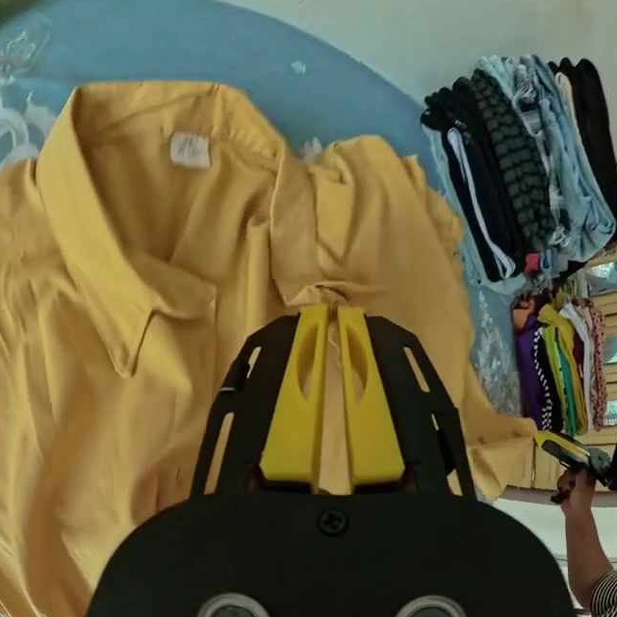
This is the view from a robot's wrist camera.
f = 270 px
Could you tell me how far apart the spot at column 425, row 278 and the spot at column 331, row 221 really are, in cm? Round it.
approx. 17 centimetres
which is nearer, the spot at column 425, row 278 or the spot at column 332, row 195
the spot at column 332, row 195
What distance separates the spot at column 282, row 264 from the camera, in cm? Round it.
approx. 25 centimetres
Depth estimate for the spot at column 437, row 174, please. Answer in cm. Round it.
approx. 52 centimetres
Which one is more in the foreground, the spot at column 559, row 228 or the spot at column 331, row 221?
the spot at column 331, row 221
